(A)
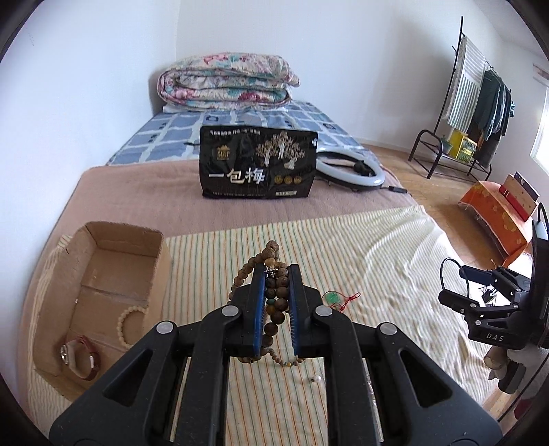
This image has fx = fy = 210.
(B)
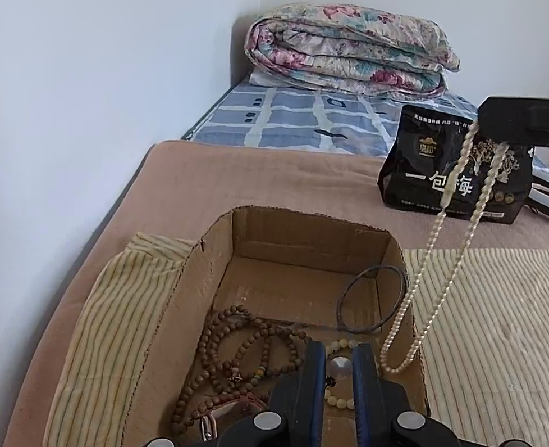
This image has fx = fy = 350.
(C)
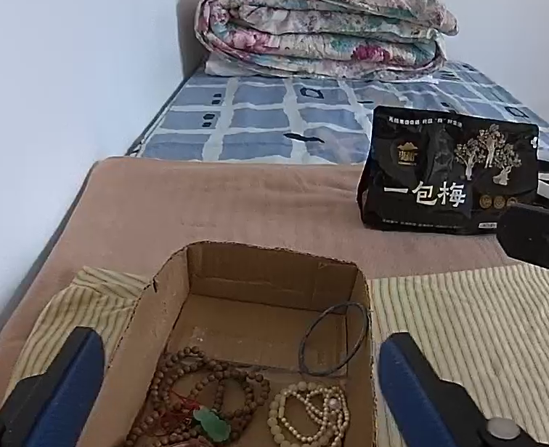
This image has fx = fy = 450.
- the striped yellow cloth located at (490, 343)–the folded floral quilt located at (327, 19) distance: 40 inches
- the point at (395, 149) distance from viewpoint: 20 inches
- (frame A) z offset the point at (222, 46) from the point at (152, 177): 25 inches
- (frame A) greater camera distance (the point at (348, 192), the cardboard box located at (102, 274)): the point at (348, 192)
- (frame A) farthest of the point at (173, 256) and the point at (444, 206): the point at (444, 206)
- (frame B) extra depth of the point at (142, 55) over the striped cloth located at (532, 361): 9 inches
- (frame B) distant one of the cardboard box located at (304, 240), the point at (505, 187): the point at (505, 187)
